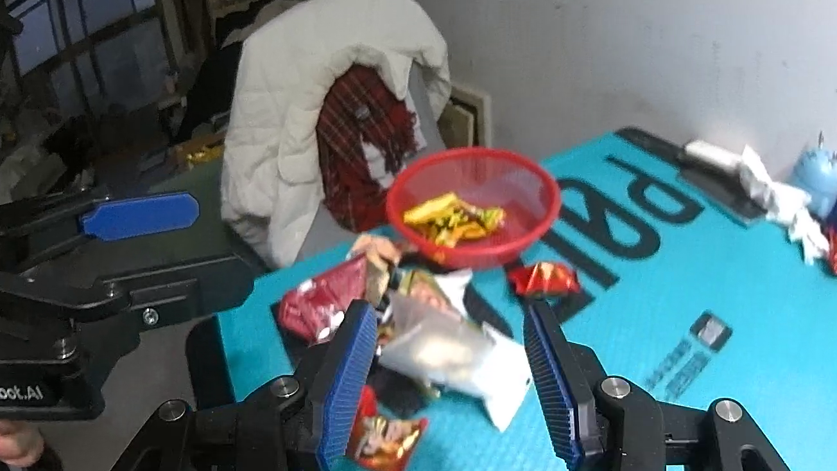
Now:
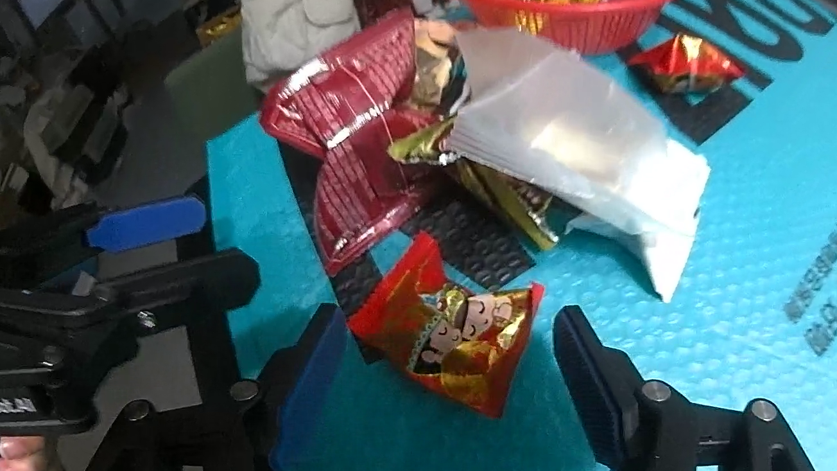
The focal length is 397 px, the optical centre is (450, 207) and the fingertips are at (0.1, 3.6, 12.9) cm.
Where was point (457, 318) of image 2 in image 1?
[382, 431]
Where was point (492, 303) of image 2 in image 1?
[401, 425]
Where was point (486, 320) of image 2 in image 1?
[397, 433]
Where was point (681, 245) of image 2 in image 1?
[512, 401]
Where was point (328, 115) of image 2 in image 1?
[315, 317]
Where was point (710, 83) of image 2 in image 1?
[559, 293]
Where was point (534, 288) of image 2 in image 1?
[423, 420]
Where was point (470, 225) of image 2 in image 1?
[392, 382]
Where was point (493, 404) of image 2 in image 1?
out of view
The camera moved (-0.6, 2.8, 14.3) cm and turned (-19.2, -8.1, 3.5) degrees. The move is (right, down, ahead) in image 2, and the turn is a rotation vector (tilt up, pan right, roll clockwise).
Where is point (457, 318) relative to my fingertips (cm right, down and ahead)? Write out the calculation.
Same point in image 1: (382, 431)
Lens distortion: too large to triangulate
Depth: about 13.6 cm
Right of the camera = (x - centre x) * depth / focal length = (457 - 450) * 13.6 / 397 = 0.2 cm
Down from the camera = (y - centre y) * depth / focal length = (318 - 207) * 13.6 / 397 = 3.8 cm
From the fingertips = (right, down, depth) - fingertips = (0.2, 3.8, 13.6) - (0.1, 3.6, 12.9) = (0.1, 0.2, 0.7) cm
Between the fingers? maybe
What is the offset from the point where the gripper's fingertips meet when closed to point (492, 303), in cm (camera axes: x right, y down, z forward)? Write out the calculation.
Same point in image 1: (401, 425)
Lens distortion: too large to triangulate
Depth: about 13.9 cm
Right of the camera = (x - centre x) * depth / focal length = (492 - 450) * 13.9 / 397 = 1.5 cm
Down from the camera = (y - centre y) * depth / focal length = (303 - 207) * 13.9 / 397 = 3.4 cm
From the fingertips = (right, down, depth) - fingertips = (1.5, 3.4, 13.9) - (0.1, 3.6, 12.9) = (1.4, -0.2, 1.0) cm
Between the fingers? maybe
